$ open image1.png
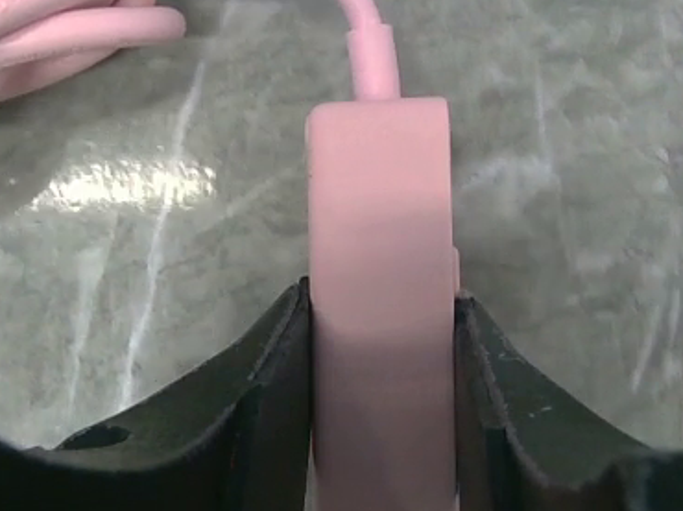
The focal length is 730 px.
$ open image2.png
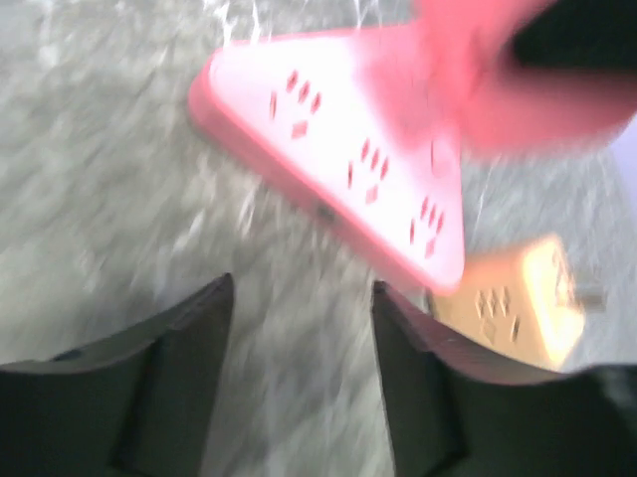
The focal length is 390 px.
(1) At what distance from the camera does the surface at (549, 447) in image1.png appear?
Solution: About 7.4 centimeters
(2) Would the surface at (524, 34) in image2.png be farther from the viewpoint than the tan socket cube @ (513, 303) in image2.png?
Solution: Nope
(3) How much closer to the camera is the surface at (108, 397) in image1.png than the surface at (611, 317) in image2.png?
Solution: 21.8 centimeters
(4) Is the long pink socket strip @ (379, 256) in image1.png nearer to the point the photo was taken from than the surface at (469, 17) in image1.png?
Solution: Yep
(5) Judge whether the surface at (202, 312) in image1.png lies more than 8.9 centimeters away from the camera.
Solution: Yep
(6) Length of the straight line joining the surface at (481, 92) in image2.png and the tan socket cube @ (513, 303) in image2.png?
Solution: About 10.7 centimeters
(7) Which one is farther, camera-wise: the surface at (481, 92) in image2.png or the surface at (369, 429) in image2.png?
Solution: The surface at (369, 429) in image2.png
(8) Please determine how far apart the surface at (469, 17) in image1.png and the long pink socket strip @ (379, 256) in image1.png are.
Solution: About 8.3 centimeters
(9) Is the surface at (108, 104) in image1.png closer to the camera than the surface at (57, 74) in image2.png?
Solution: Nope
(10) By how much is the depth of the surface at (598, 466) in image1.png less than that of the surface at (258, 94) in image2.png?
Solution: 7.7 centimeters
